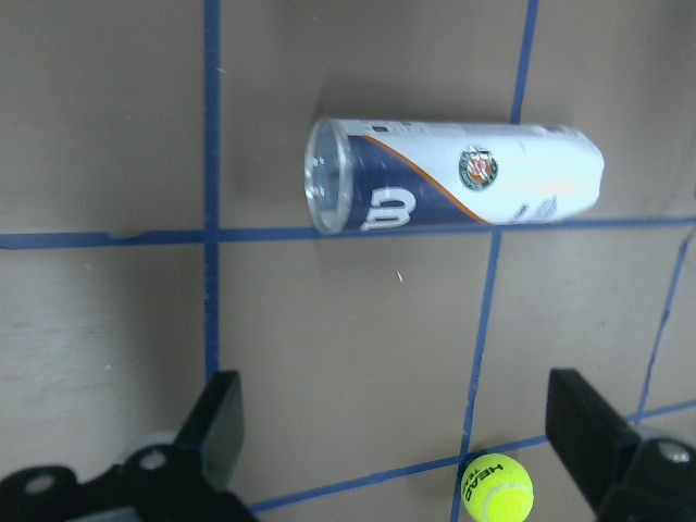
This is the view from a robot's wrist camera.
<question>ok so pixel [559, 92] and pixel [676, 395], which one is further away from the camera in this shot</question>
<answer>pixel [676, 395]</answer>
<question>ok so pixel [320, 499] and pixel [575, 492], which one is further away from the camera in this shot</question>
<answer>pixel [575, 492]</answer>
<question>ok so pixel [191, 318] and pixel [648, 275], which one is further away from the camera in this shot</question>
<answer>pixel [648, 275]</answer>
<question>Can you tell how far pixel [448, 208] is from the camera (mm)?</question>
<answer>333 millimetres</answer>
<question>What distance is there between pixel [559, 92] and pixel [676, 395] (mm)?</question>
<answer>417 millimetres</answer>
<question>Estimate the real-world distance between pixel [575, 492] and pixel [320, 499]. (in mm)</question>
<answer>324 millimetres</answer>
